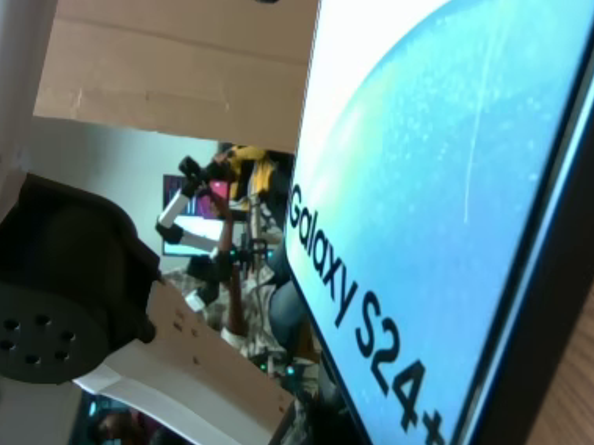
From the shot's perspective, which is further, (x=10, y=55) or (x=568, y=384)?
(x=568, y=384)

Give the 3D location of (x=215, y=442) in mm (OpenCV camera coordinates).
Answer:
(-52, 143, 331)

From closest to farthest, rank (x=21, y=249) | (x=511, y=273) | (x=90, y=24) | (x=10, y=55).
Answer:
(x=511, y=273) < (x=10, y=55) < (x=21, y=249) < (x=90, y=24)

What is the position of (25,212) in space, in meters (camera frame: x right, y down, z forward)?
(-0.135, -0.005, 0.272)

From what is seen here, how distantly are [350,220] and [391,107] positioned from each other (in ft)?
0.058

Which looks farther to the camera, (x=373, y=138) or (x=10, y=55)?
(x=10, y=55)

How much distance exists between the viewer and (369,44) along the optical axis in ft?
0.243

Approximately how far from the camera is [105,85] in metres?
0.789

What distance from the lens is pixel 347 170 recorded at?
3.07 inches

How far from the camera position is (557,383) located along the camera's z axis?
0.330 m

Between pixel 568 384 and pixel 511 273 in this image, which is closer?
pixel 511 273

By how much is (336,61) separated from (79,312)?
0.205 meters

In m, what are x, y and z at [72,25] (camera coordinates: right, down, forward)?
(-0.305, -0.270, 0.745)

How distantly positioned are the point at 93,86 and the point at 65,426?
14.467 ft

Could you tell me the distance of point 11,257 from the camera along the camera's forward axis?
24.9 centimetres

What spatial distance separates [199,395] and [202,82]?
23.33 inches

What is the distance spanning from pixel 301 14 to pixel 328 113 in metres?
0.746

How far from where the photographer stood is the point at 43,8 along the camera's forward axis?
211 mm

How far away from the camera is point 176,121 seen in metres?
0.823

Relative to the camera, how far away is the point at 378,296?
0.205 feet

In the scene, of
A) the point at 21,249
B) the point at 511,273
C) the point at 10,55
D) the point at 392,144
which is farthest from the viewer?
the point at 21,249

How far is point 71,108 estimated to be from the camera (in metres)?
0.800

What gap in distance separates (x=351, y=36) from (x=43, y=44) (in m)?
0.188
